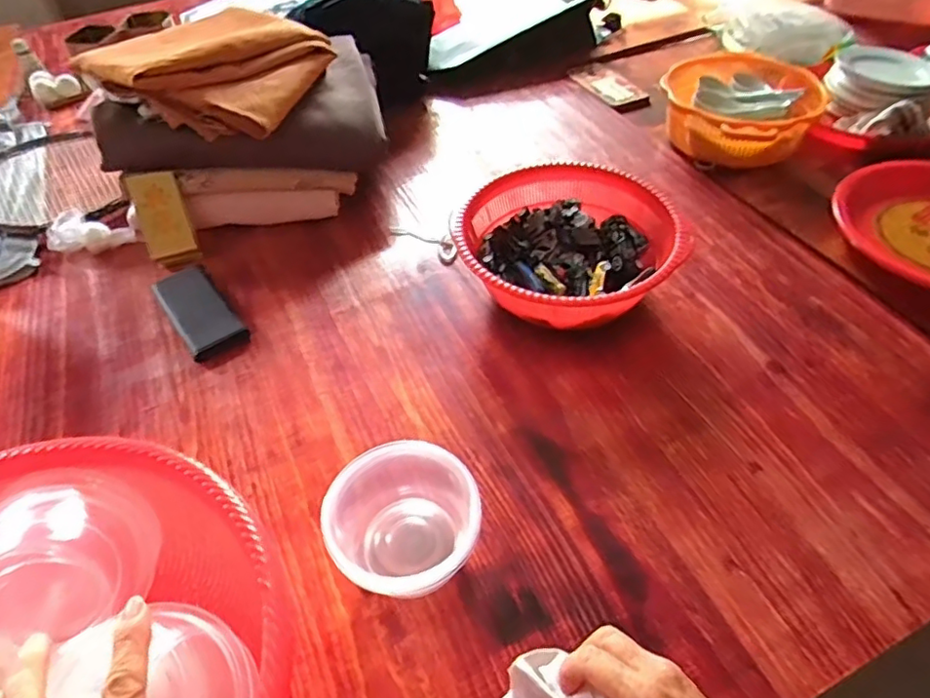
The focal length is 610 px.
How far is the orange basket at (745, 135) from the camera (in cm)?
88.6
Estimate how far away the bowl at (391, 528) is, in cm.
47.2
